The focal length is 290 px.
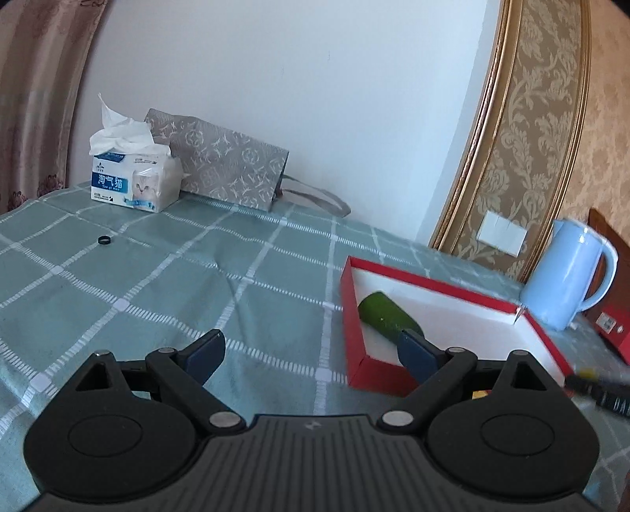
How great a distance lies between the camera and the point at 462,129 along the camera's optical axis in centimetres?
67.0

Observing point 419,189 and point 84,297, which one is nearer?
point 84,297

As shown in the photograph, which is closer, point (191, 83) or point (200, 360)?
point (200, 360)

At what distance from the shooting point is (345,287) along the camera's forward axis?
32.2 centimetres

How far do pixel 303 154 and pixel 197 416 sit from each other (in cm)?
78.0

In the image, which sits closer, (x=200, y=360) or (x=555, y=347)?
(x=200, y=360)

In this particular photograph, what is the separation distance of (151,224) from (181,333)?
0.692 feet

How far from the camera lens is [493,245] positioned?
74.0 centimetres

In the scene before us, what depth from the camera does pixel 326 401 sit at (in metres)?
0.19

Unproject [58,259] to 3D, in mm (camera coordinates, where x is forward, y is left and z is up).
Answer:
(220, 260, 3)

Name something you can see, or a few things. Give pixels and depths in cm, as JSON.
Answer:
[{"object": "patterned grey bag", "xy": [228, 166], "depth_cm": 49.2}, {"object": "tissue pack", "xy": [131, 177], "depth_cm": 35.3}, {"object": "tabletop", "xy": [165, 275], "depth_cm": 26.6}]

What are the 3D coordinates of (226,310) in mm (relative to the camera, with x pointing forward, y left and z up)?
(253, 75, -43)

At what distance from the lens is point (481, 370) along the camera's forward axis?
0.08 metres

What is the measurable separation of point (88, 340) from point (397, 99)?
32.70 inches

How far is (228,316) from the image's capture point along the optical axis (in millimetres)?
246

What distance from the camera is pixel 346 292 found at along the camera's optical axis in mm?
309

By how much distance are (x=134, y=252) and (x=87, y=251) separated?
5.6 centimetres

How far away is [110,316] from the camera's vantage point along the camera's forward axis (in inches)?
7.57
